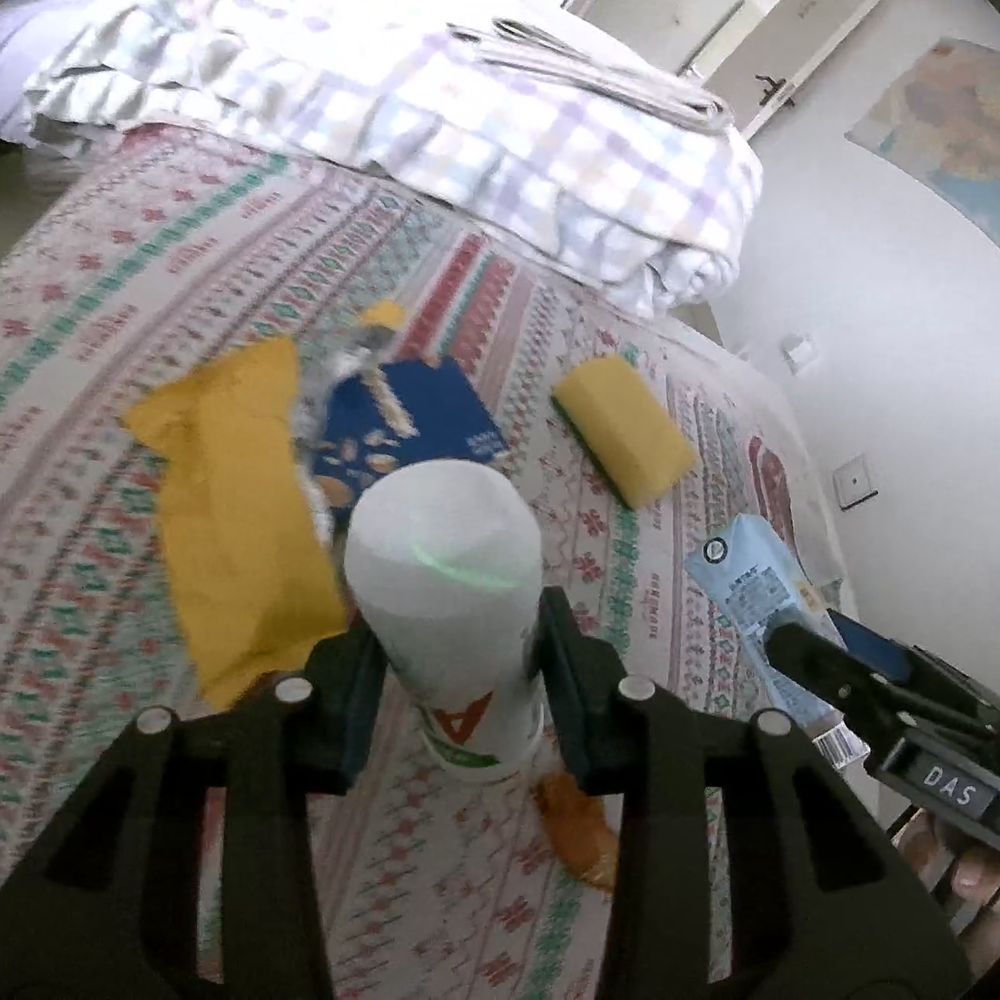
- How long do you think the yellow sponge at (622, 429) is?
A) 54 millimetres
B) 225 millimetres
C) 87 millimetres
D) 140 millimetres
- C)
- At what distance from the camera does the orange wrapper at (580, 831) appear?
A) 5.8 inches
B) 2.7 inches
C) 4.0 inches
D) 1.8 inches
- A)
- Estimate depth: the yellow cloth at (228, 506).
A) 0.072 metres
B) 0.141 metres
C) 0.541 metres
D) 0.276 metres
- B)
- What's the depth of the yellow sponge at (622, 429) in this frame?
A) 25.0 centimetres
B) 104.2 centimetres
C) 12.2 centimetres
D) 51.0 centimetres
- A)
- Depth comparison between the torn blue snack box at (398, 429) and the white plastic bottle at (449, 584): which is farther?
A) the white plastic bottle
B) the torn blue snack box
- B)
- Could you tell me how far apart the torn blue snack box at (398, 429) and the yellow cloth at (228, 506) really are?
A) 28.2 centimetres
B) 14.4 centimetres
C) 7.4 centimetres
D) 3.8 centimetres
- C)
